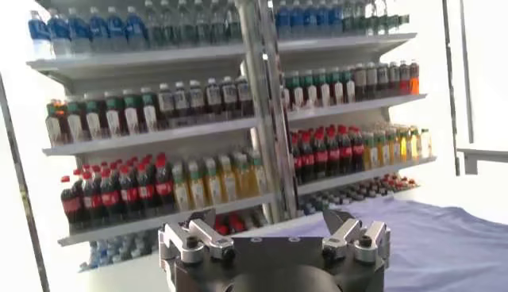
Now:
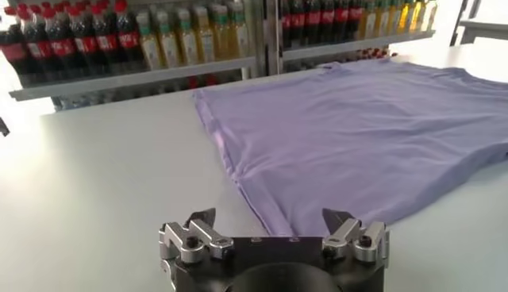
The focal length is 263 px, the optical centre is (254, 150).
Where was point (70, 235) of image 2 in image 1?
out of view
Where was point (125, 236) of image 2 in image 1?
out of view
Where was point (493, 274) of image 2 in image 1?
out of view
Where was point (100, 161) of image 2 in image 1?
out of view
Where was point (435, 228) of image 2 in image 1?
out of view
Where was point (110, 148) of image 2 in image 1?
out of view
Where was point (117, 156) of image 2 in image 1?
out of view
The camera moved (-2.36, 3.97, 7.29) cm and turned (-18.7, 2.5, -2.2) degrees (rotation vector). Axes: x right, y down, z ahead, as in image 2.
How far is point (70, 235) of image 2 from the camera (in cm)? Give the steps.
In image 1: out of view, so can't triangulate
Depth ≈ 25.2 cm
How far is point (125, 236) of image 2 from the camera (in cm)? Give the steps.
In image 1: out of view, so can't triangulate
Depth ≈ 24.7 cm
